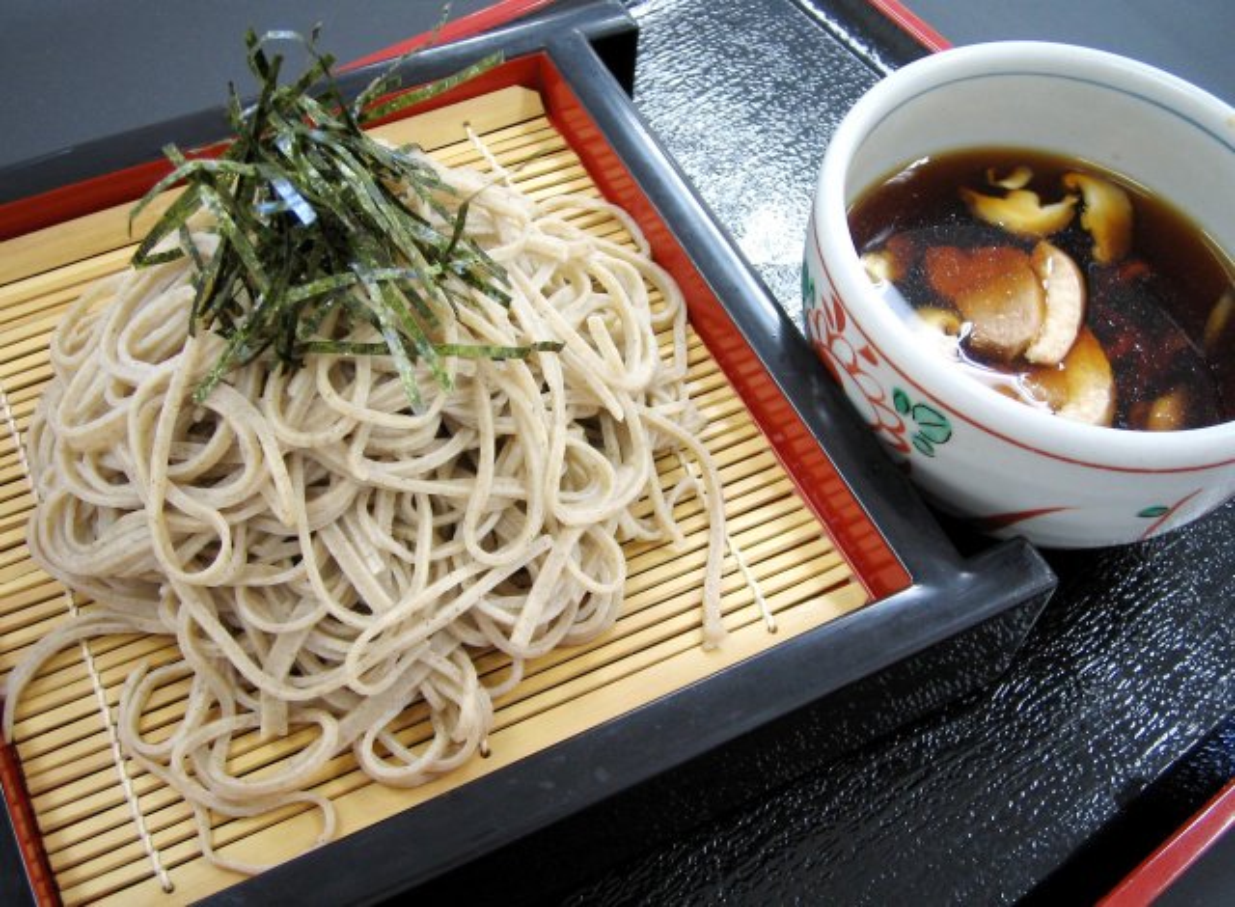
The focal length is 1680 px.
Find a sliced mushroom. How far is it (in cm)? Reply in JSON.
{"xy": [1056, 303], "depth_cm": 35.1}
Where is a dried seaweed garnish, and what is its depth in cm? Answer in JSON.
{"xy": [325, 230], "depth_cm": 32.7}
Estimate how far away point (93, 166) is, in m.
0.377
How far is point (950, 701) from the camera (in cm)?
35.0
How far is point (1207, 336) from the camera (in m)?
0.347
